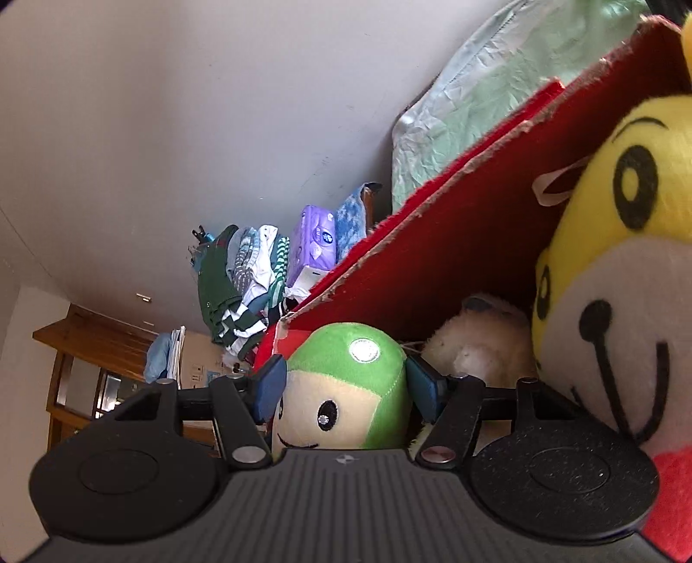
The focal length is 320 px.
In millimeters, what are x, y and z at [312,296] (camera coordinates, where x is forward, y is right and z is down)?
(217, -23, 11)

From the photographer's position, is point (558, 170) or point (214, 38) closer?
point (558, 170)

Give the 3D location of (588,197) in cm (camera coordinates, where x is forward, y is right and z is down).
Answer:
(6.9, 6.8, -2.3)

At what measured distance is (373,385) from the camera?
0.115 metres

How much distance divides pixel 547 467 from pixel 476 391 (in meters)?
0.036

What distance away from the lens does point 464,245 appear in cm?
14.6

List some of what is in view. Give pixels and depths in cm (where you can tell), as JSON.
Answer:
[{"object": "yellow tiger plush", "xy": [614, 269], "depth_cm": 5.6}, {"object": "white fluffy toy", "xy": [476, 342]}]

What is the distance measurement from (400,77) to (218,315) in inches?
22.76

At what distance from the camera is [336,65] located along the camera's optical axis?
42.9 centimetres

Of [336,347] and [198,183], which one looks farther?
[198,183]

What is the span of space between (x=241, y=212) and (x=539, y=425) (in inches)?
32.57

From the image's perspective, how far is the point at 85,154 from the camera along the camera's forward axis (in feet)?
1.896

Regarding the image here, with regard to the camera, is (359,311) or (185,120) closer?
(359,311)

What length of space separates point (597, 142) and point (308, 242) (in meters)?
0.492

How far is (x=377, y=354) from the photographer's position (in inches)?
4.90

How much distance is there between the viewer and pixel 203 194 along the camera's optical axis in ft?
2.411

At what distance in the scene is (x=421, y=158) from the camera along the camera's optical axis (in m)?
0.387

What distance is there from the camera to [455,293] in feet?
0.610
